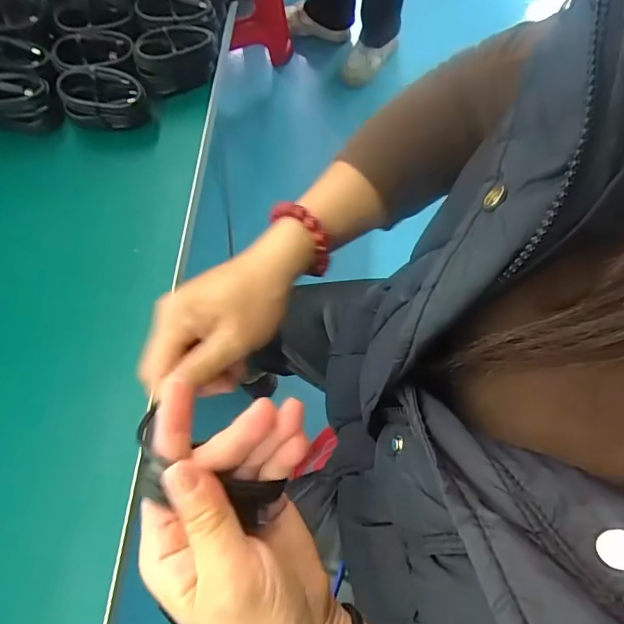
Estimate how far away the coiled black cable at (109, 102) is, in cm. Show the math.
Edge pixels: (59, 98), (148, 98)
True span ≈ 8.0 cm
Apparent span = 148 - 59 = 89 px
Focal length ≈ 470 px
Depth = focal length * true span / apparent span = 470 * 8.0 / 89 = 42.2 cm
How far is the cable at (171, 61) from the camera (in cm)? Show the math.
Edge pixels: (134, 60), (216, 60)
True span ≈ 7.7 cm
Apparent span = 216 - 134 = 82 px
Depth = focal length * true span / apparent span = 470 * 7.7 / 82 = 44.1 cm
